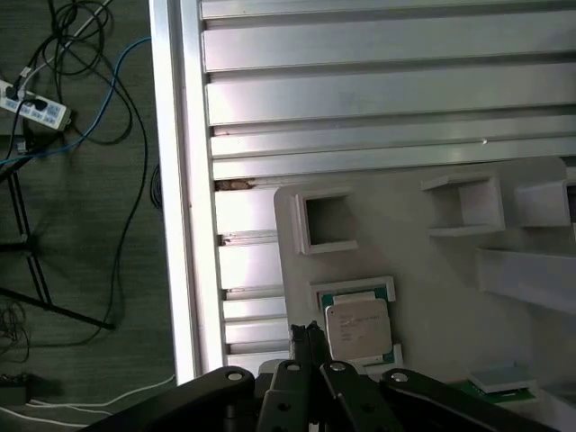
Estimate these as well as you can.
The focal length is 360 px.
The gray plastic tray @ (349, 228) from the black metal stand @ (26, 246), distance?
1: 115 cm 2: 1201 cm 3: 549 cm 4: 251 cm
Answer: 1
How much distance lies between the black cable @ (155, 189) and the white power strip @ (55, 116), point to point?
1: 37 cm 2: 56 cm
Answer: 1
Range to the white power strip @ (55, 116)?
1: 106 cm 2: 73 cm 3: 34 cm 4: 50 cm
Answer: 1
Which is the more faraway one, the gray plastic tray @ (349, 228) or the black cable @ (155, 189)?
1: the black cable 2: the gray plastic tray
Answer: 1
